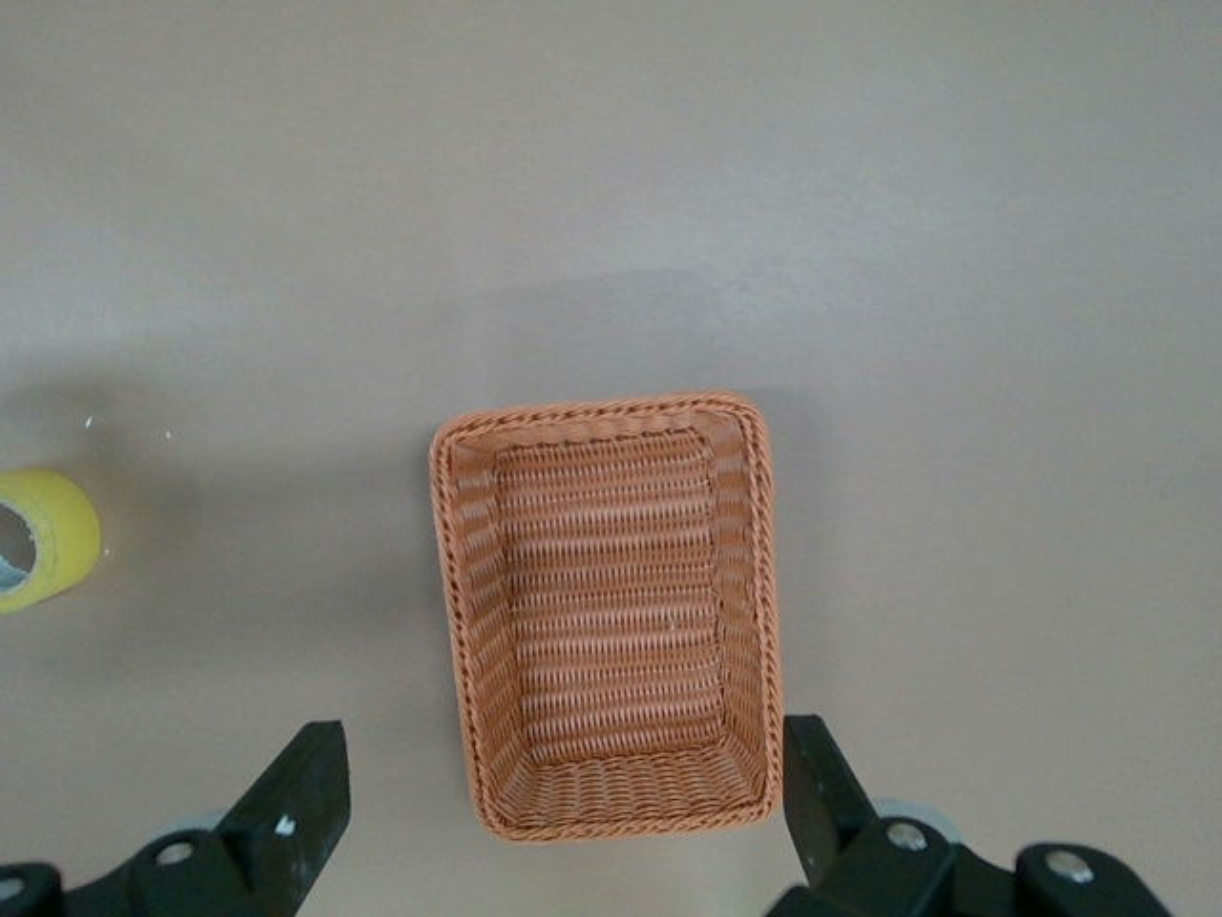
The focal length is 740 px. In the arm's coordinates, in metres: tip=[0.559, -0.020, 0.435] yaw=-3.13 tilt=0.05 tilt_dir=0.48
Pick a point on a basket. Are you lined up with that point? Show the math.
Basket: at (604, 526)
Going straight down, the gripper lands at: (619, 463)
Gap right in the picture ≈ -0.013 m
Gap up in the picture ≈ -0.050 m
Picture right, in the arm's axes = (cos(yaw), sin(yaw)) = (cos(-3.13), sin(-3.13)) = (-1.000, -0.012)
Picture up, in the arm's axes = (-sin(yaw), cos(yaw)) = (0.012, -1.000)
Move = gap right × picture right + gap up × picture up = -0.013 × (-1.000, -0.012) + (-0.050) × (0.012, -1.000) = (0.012, 0.050) m
Target = tip + move = (0.559, -0.020) + (0.012, 0.050) = (0.571, 0.030) m
Distance to move = √(0.012² + 0.050²) = 0.051 m
Lined up (within 0.02 m)? 0.051 ≥ 0.02, so no
